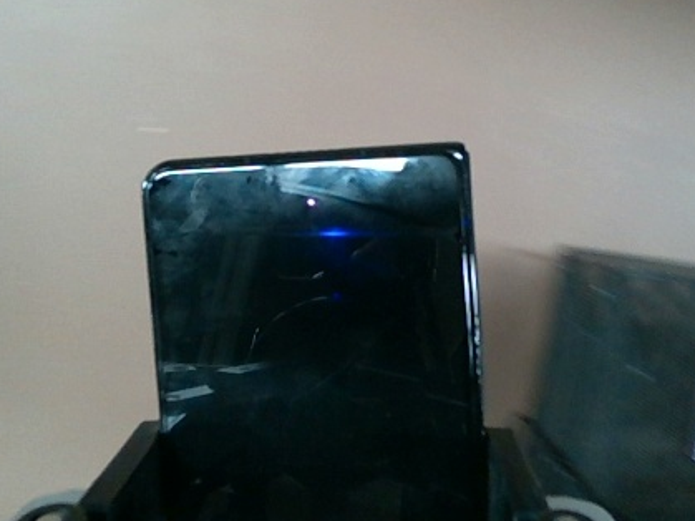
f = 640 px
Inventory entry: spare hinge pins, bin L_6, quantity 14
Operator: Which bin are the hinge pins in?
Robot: The hinge pins are in bin L_6.
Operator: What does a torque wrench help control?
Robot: How tightly a bolt is turned
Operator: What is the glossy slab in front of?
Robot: A plain, pale surface
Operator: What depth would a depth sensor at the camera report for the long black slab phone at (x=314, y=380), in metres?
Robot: 0.139 metres
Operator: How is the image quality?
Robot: Grainy and a bit soft
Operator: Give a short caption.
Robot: Shiny dark panel with blue glint
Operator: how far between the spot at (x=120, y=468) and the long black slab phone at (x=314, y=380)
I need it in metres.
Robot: 0.043 metres
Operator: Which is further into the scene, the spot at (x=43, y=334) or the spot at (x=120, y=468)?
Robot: The spot at (x=43, y=334)
